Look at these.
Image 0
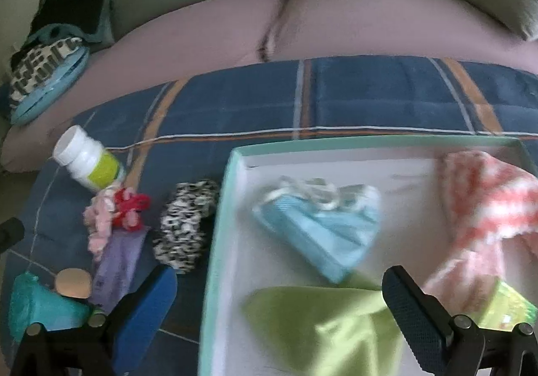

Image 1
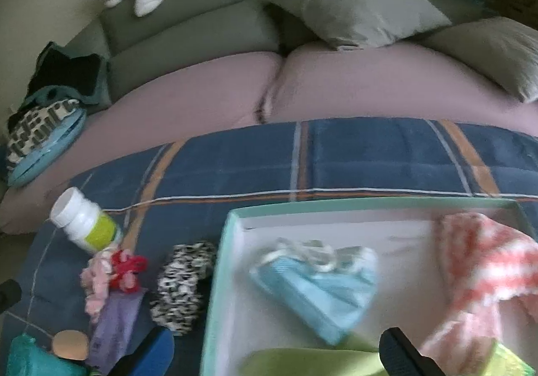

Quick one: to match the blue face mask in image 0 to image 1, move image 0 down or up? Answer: Down
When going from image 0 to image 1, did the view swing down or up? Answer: Up
